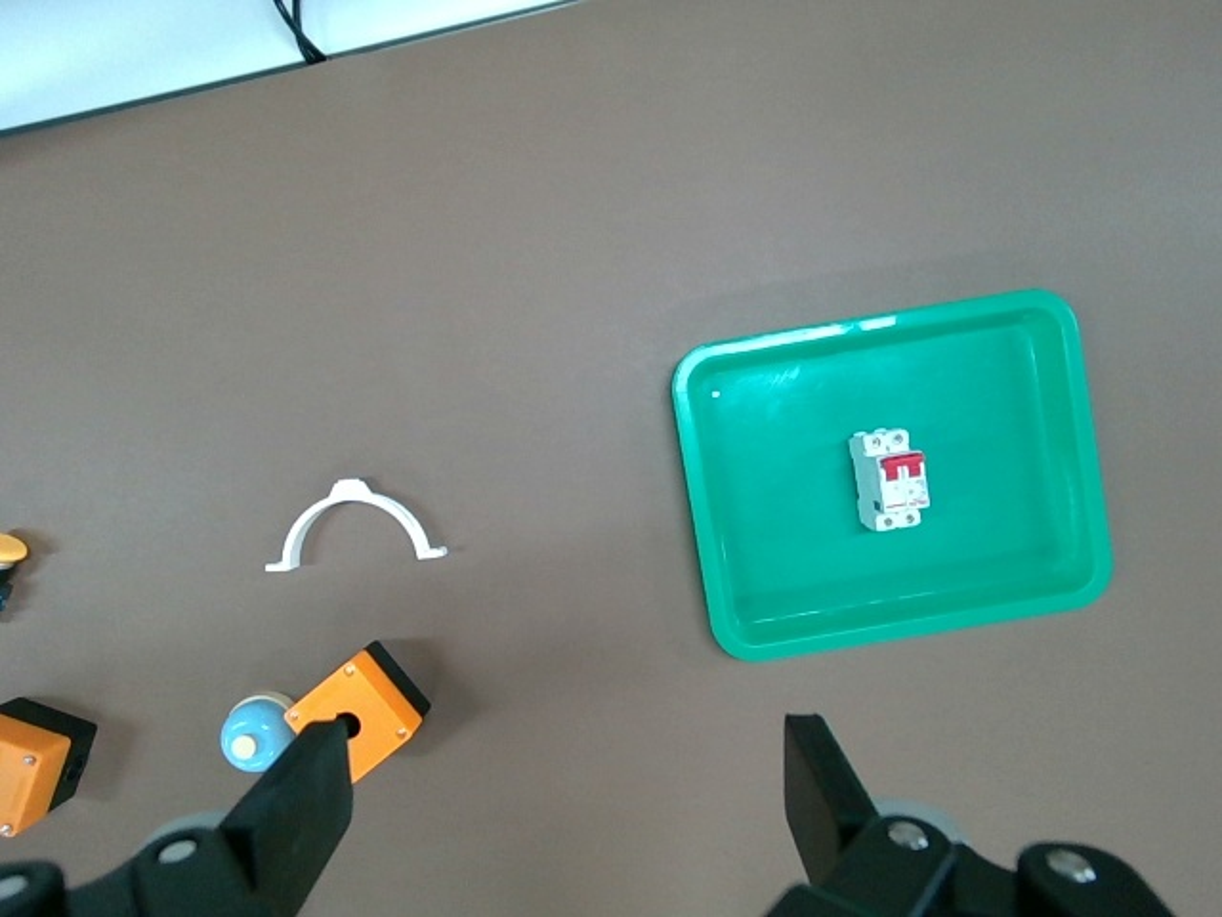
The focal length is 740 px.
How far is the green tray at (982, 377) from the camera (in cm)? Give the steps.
Real size: about 32.9 cm
Edge pixels: (691, 510), (1092, 442)
Size in pixels = sqrt((1092 - 691)^2 + (510 - 442)^2) = 407 px
Depth = focal length * real size / size in pixels = 740 * 32.9 / 407 = 59.8 cm
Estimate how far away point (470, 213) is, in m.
0.621
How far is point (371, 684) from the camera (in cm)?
57.5
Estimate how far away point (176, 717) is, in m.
0.643
